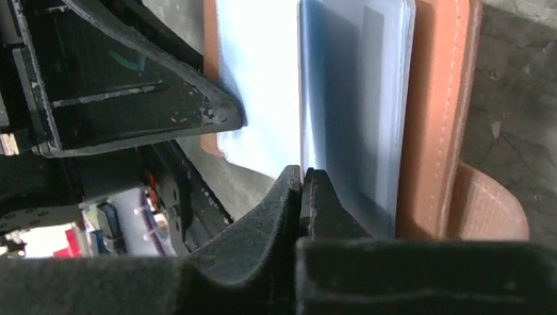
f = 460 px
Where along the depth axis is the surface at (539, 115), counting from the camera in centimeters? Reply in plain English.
I'd say 10.8 centimetres.

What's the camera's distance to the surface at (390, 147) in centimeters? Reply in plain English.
Its depth is about 12.2 centimetres.

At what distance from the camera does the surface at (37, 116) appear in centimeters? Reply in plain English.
Estimated at 20.9 centimetres.

